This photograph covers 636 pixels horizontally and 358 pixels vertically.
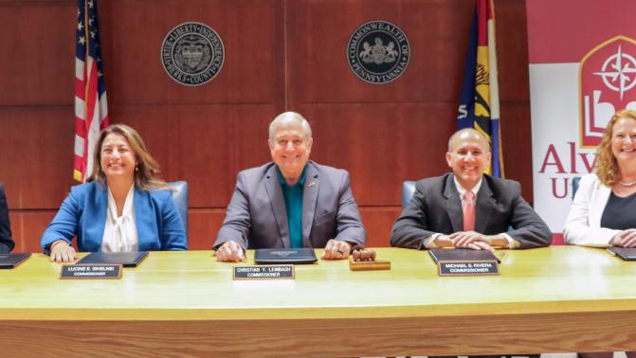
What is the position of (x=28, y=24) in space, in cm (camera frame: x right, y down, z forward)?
(-186, -99, 437)

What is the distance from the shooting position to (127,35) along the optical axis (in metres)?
4.40

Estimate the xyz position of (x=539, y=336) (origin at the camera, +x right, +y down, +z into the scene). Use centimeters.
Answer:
(55, 39, 169)

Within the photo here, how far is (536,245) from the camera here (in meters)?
2.54

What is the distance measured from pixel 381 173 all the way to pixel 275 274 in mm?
2607

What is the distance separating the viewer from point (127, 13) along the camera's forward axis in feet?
14.4

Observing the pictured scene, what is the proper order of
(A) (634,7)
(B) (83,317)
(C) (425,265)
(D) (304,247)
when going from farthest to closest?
(A) (634,7)
(D) (304,247)
(C) (425,265)
(B) (83,317)

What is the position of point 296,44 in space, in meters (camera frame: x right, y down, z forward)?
(-0.14, -0.87, 4.41)

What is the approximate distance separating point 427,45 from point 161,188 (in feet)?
7.54

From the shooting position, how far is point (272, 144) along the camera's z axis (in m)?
2.82

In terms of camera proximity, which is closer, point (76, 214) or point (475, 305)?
point (475, 305)

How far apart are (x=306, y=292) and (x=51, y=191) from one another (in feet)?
10.4

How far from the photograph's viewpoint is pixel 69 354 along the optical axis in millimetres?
1650

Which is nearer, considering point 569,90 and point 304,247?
point 304,247

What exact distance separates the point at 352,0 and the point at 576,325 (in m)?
3.14

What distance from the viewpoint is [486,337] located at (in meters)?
1.68

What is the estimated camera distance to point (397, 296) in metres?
1.71

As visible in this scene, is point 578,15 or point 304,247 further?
point 578,15

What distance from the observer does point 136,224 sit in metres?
2.72

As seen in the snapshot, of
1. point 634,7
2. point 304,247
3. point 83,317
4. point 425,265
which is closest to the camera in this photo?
point 83,317

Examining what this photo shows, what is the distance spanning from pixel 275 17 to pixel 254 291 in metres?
2.94

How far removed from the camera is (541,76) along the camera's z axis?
160 inches

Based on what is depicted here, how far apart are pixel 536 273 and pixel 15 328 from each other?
143 centimetres
